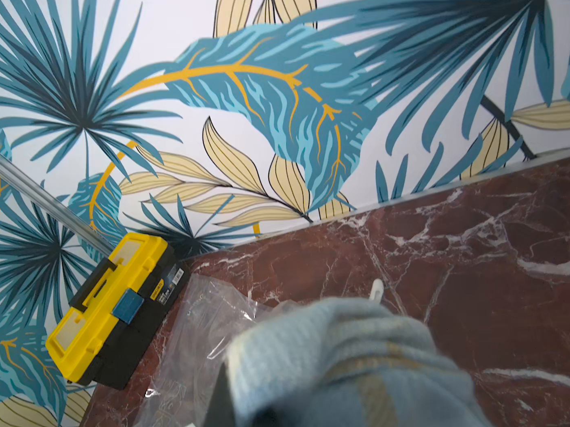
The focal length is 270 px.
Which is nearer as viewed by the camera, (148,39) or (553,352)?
(553,352)

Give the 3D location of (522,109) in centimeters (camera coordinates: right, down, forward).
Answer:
(40.3, -16.8, 55.9)

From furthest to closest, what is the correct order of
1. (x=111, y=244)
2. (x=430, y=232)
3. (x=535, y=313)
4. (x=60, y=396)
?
(x=111, y=244) > (x=60, y=396) > (x=430, y=232) > (x=535, y=313)

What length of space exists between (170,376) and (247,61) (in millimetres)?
649

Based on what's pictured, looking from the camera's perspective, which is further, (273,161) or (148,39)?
(273,161)

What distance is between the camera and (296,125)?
57.6 cm

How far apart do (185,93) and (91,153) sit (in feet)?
1.010

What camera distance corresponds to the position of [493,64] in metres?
0.510

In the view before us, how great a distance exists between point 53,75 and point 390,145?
2.320 ft

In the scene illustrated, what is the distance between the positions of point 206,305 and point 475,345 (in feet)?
1.757

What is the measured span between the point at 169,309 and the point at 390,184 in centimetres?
64.6

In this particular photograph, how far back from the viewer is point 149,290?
0.667m

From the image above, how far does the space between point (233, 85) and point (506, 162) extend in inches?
21.92

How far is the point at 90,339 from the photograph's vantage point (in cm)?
54.9

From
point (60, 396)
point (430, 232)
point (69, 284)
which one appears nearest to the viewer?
point (430, 232)

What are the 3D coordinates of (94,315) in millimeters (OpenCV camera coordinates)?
(-447, 223, 570)

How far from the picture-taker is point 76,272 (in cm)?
74.9

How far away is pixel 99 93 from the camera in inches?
20.62

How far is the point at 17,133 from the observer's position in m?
0.578

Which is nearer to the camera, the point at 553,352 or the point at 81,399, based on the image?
the point at 553,352

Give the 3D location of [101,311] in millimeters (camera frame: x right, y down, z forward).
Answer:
(-431, 217, 576)

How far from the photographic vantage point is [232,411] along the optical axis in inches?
2.69

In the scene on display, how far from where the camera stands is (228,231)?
0.790 meters
